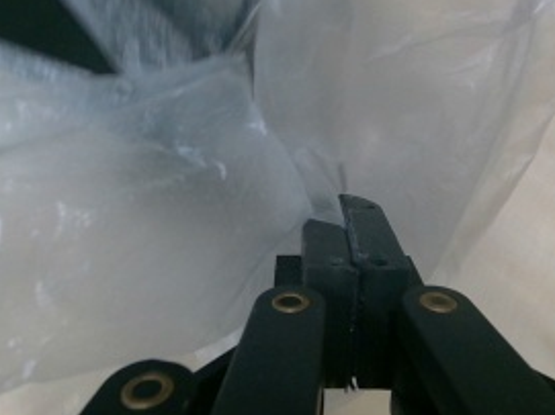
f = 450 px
<question>How far off is the spot at pixel (429, 360) from whoever took this picture? Round it.</question>
<answer>6 cm.</answer>
<question>quick q: the spot at pixel (320, 256) farther from cam than the spot at pixel (496, 362)?</question>
<answer>Yes.</answer>
<question>Please tell me the depth of the spot at pixel (373, 240) as seen from the camera. Round it.</question>
<answer>9 cm.</answer>
